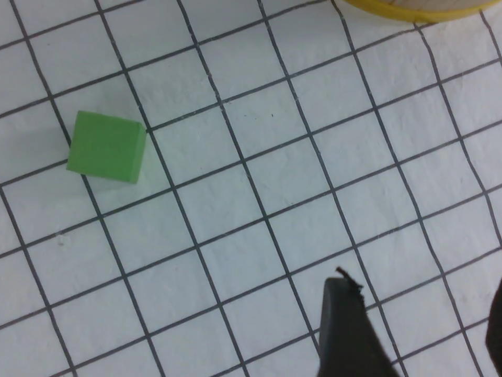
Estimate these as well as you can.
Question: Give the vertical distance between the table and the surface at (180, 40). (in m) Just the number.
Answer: 0.000

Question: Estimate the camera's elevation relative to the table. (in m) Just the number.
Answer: 0.300

